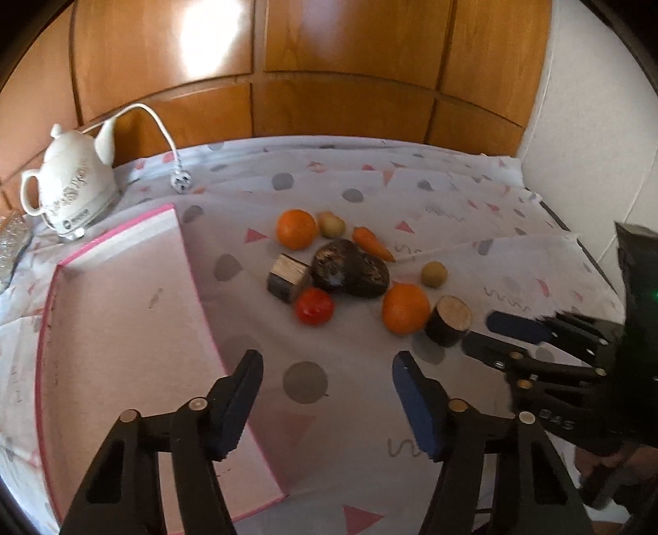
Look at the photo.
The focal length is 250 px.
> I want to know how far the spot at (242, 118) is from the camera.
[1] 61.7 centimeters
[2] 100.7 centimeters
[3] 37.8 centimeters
3
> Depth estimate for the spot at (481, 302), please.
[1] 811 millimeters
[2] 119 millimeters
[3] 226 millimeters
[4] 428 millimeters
3
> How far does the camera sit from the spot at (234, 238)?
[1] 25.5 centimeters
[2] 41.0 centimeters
1
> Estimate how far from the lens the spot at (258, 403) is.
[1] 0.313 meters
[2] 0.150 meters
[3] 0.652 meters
2
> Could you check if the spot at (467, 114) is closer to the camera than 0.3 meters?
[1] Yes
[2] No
2
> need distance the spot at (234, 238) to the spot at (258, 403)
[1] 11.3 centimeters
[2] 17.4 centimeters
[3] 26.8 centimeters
2
